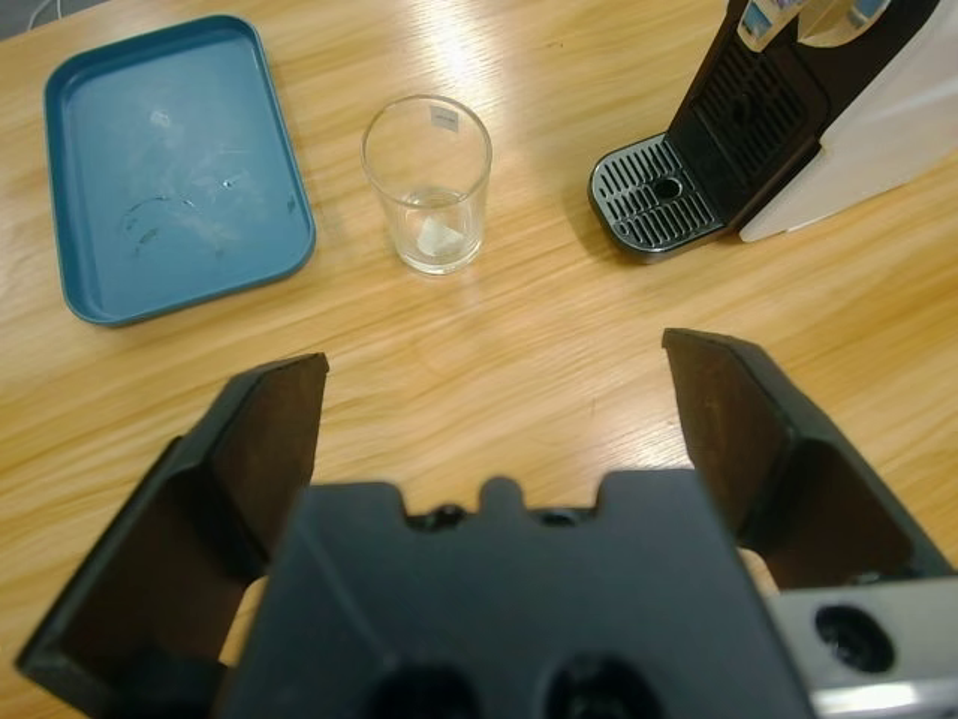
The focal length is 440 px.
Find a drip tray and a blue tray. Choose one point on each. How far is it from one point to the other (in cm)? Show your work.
Drip tray: pixel (650, 202), depth ≈ 31.2 cm
Blue tray: pixel (181, 205), depth ≈ 31.8 cm
Difference in the image plane ≈ 33.5 cm
Depth difference = 31.8 - 31.2 = 0.6 cm
Straight-line distance = √(difference in the image plane² + depth difference²) = √(33.5² + 0.6²) = 33.5 cm
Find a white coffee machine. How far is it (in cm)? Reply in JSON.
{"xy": [819, 104], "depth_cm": 21.5}
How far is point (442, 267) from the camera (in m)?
0.31
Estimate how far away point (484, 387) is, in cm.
30.2
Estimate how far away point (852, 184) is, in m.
0.29
